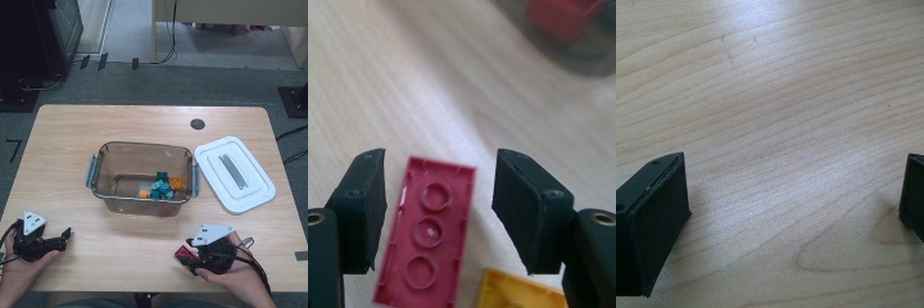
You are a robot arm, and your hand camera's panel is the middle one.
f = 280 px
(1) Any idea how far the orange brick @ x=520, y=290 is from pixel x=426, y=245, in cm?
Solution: 4.4 centimetres
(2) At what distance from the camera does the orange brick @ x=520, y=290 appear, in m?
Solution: 0.122 metres
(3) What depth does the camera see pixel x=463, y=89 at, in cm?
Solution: 16.1 centimetres
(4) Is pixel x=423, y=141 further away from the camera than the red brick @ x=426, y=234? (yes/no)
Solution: yes
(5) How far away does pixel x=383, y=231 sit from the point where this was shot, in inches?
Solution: 5.0 inches
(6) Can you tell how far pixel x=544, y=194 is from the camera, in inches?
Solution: 2.9 inches
